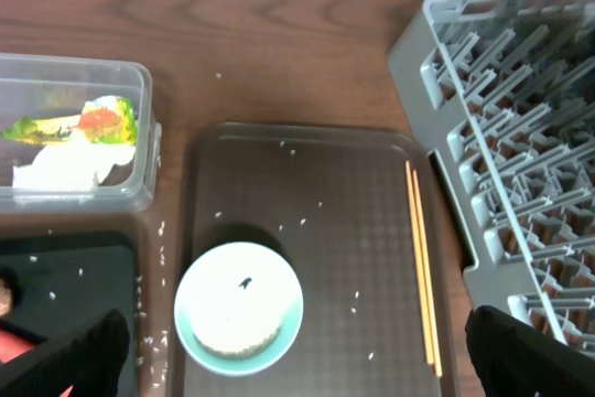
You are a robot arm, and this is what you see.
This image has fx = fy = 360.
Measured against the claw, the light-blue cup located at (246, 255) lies left.
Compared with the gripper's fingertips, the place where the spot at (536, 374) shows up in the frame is lower.
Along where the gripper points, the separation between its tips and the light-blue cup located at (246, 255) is 23.3 centimeters.
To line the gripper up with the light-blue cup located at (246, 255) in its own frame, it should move 5.4 centimeters to the left and 14.1 centimeters down.
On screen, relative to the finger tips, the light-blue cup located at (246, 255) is higher.
